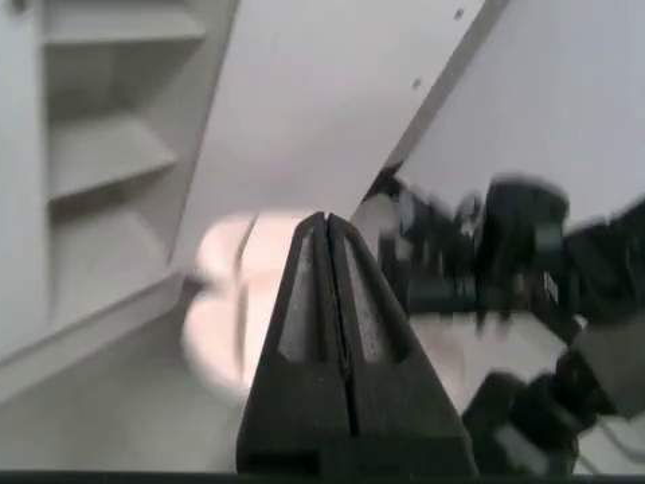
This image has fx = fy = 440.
The camera sees pixel (x=452, y=128) at a depth of 131.5 cm.
In camera coordinates, pixel (x=547, y=123) has a depth of 117.1 cm.
Checking pixel (x=558, y=73) against pixel (x=83, y=264), the farther from the camera turns out to be pixel (x=558, y=73).
The distance between the lens and pixel (x=464, y=191) is 135.2 cm.
Between pixel (x=495, y=100) and pixel (x=547, y=123), the distance is 14.7 cm.
